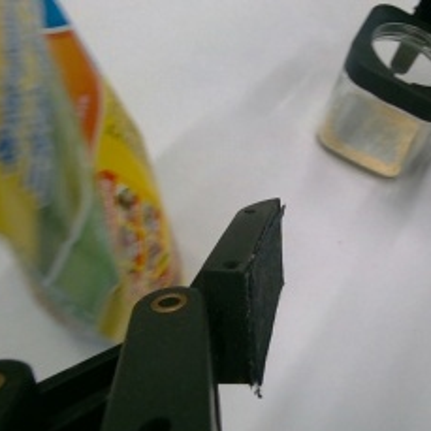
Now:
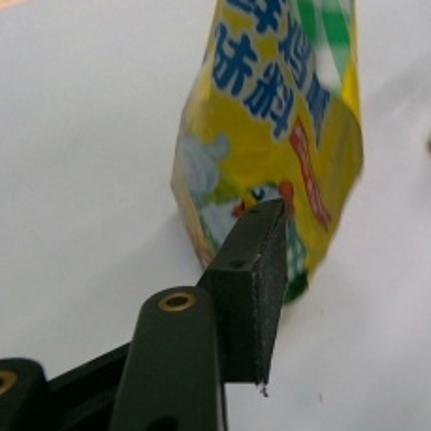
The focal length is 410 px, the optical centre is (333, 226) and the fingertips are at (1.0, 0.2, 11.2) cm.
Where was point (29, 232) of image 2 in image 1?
out of view
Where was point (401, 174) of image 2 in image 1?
[288, 171]
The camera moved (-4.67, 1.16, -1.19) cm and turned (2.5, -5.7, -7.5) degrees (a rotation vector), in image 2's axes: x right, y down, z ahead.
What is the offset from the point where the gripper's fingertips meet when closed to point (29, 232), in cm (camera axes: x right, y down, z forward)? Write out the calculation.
In image 1: out of view, so can't triangulate
Depth ≈ 21.0 cm
Right of the camera ≈ -15.8 cm
Down from the camera ≈ 0.3 cm
From the fingertips = (right, down, depth) - fingertips = (-15.8, 0.3, 21.0) - (1.0, 0.2, 11.2) = (-16.8, 0.1, 9.8) cm
Between the fingers? no
